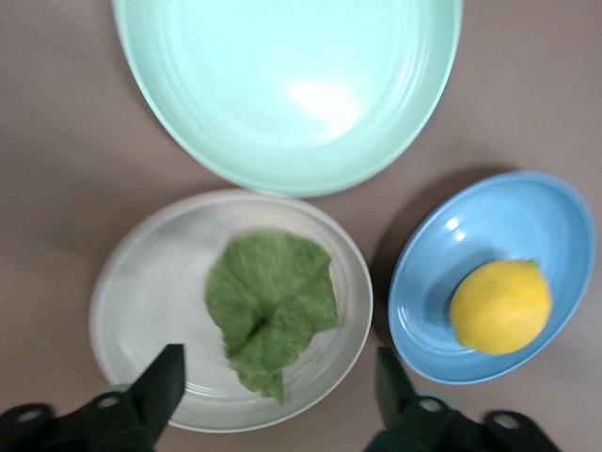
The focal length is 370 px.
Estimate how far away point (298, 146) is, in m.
0.247
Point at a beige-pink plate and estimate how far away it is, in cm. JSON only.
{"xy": [141, 293], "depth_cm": 24.8}
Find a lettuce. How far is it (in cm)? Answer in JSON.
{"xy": [271, 306], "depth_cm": 26.8}
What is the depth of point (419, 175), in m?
0.286
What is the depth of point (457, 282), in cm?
32.3
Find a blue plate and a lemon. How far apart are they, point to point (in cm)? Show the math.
Blue plate: at (489, 227), depth ~ 31.4 cm
Lemon: at (499, 306), depth ~ 28.5 cm
Gap across the image ~ 6.3 cm
Depth gap = 31.4 - 28.5 = 2.9 cm
Distance = sqrt(gap across the image**2 + depth gap**2) = sqrt(6.3**2 + 2.9**2) = 6.9 cm
